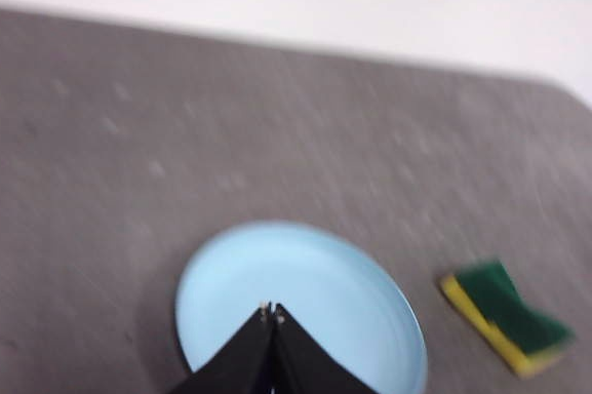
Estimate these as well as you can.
Input: Determine the physical width of the sponge.
A) 8.2 cm B) 3.4 cm C) 2.2 cm D) 5.3 cm
Output: D
Input: Can you tell how far the sponge is from the camera?
A) 43.3 cm B) 93.4 cm
Output: A
